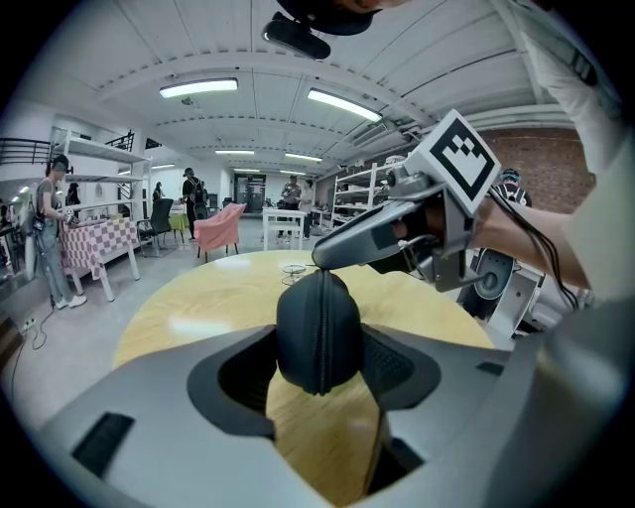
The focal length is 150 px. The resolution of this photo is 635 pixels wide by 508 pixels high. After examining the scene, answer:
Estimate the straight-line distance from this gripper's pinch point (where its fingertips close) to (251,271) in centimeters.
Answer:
27.1

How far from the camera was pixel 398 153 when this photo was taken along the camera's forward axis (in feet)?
9.40

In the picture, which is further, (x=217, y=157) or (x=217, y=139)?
(x=217, y=157)

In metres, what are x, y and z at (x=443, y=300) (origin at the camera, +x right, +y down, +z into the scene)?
(0.288, 0.111, 0.273)

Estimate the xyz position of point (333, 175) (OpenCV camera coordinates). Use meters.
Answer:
(0.641, -2.886, 5.229)

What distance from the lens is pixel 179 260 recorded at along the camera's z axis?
1.90 meters

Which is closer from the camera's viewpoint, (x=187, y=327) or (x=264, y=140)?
(x=187, y=327)

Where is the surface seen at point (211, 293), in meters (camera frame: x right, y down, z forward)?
(-0.185, 0.073, 0.227)

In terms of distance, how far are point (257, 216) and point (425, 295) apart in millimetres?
6348

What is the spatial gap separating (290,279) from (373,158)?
183.76 inches

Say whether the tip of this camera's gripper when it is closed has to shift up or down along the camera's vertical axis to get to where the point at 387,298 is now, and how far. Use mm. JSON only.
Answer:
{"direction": "down", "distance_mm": 41}

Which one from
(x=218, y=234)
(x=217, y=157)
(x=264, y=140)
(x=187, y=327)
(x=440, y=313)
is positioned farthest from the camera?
(x=217, y=157)

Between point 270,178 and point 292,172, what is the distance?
0.88 m

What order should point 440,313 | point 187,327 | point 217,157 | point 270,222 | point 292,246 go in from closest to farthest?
point 187,327 < point 440,313 < point 270,222 < point 292,246 < point 217,157

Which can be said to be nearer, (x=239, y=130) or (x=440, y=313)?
(x=440, y=313)

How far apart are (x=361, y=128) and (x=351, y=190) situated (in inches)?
62.72

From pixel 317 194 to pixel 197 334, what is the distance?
6.24m

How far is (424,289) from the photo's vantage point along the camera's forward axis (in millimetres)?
321

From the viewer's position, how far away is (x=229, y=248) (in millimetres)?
2689

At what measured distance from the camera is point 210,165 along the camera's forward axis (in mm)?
4688

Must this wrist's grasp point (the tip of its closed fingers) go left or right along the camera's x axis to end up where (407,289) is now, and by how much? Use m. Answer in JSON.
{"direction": "right", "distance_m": 0.208}

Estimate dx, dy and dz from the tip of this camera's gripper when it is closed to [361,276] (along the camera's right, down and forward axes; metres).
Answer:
(0.108, 0.010, 0.263)

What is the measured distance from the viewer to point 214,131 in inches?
114.54

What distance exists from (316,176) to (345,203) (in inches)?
78.52

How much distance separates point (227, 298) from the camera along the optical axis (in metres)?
0.23

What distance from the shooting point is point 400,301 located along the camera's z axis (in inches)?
10.74

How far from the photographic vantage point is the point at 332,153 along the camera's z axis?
4.59 meters
